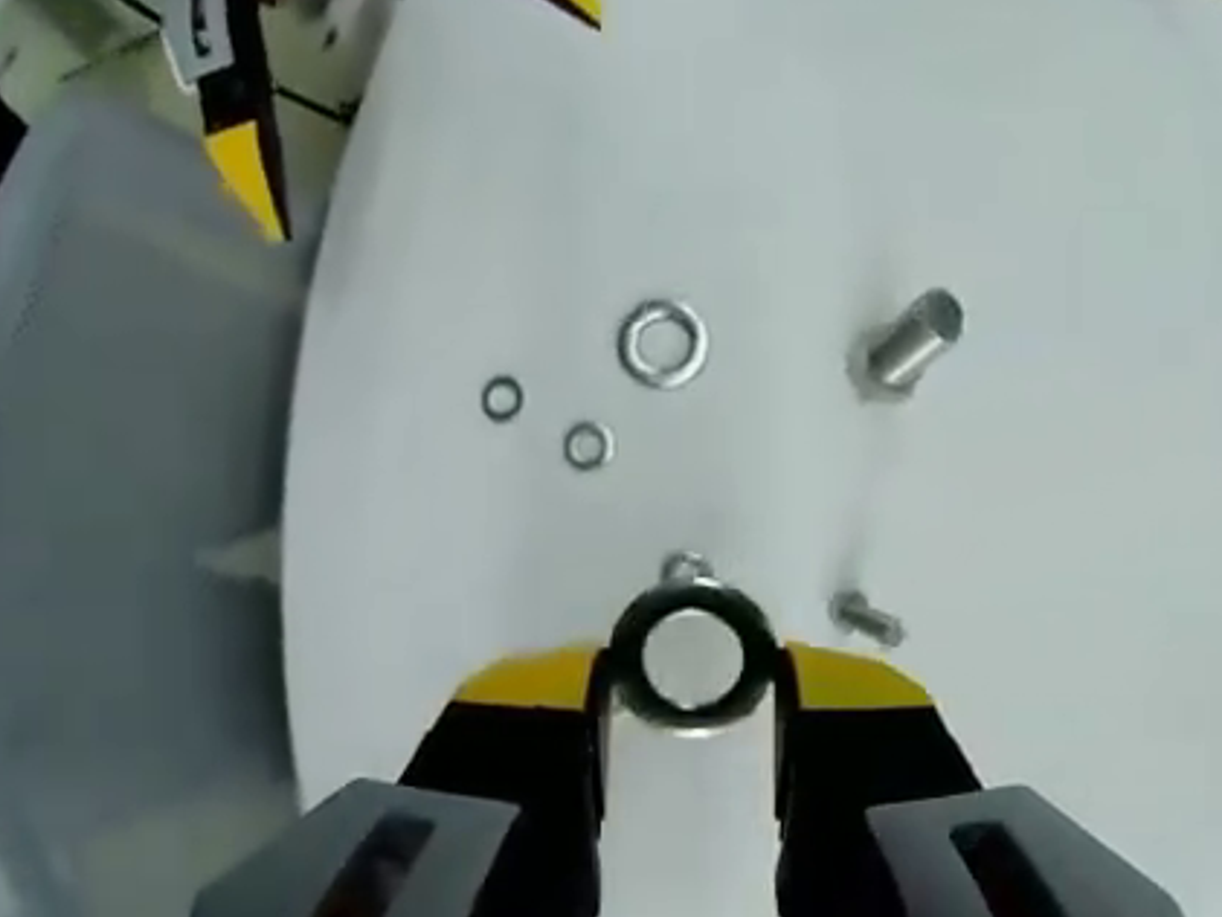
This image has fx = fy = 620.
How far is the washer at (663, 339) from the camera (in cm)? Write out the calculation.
Physical span ≈ 3.6 cm
Edge pixels: (663, 300), (663, 387)
Span in pixels = 387 - 300 = 87 px
Distance = focal length * physical span / span in pixels = 620 * 3.6 / 87 = 25.7 cm
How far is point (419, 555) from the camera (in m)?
0.233
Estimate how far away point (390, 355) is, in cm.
25.3
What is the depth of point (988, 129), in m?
0.269
